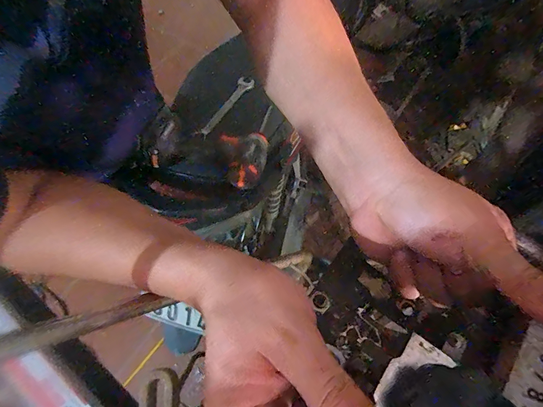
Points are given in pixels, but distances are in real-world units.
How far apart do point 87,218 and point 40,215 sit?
1.44 inches

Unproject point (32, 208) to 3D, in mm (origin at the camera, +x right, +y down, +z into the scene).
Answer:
(-211, 5, 291)

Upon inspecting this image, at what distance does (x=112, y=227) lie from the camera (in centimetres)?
32.1

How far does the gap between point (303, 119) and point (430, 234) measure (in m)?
0.144

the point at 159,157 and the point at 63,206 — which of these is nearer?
the point at 63,206

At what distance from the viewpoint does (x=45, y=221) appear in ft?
0.967

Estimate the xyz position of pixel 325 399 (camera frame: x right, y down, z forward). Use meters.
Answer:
(0.026, 0.095, 0.159)

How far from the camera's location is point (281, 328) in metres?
0.175

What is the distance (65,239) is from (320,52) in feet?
0.921

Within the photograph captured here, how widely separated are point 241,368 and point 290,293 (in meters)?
0.047

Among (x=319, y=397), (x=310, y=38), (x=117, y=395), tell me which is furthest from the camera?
(x=117, y=395)

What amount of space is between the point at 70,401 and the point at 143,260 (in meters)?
0.330

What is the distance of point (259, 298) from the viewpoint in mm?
187

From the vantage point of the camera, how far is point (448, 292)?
9.13 inches

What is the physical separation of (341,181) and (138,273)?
17.1 cm

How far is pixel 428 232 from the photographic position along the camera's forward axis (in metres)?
0.210

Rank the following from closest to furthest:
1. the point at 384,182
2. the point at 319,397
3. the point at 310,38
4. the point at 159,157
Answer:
the point at 319,397 → the point at 384,182 → the point at 310,38 → the point at 159,157

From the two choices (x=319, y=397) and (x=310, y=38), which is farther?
(x=310, y=38)

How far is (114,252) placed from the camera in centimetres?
31.8

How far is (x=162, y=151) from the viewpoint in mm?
540

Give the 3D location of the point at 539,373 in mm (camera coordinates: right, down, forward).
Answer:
(138, 88, 171)

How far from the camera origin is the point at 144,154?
20.96 inches

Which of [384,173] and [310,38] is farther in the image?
[310,38]
